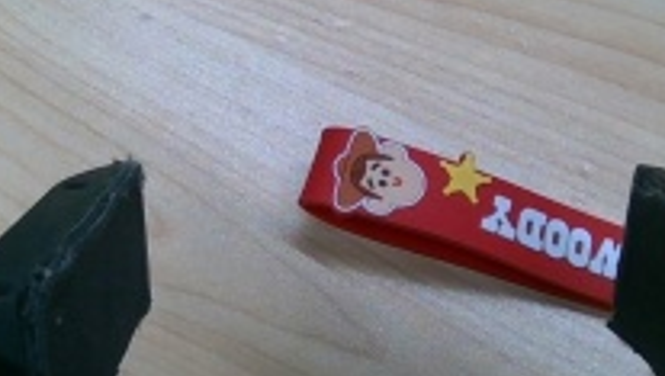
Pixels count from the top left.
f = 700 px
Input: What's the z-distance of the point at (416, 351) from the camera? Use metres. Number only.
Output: 0.134
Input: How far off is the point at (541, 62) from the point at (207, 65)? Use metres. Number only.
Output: 0.076
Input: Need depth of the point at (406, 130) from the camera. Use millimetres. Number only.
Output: 153
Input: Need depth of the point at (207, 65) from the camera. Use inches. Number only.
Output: 6.2
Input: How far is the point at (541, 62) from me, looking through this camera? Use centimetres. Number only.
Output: 16.1
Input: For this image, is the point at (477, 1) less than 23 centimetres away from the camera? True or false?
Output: True.
